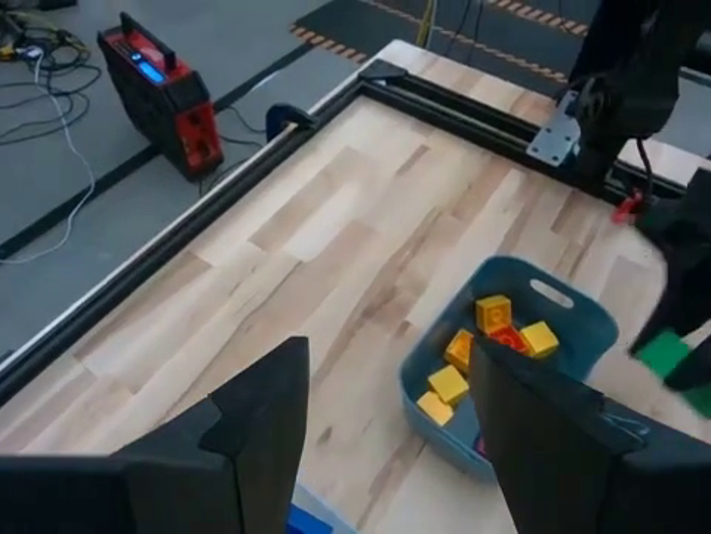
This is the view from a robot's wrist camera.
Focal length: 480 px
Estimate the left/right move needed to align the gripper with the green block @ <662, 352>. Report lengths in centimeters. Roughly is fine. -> right 21 centimeters
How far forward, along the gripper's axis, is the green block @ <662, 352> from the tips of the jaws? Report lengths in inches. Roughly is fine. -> around 8 inches
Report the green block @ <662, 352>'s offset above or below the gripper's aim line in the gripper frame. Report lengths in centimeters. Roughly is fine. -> down 11 centimeters
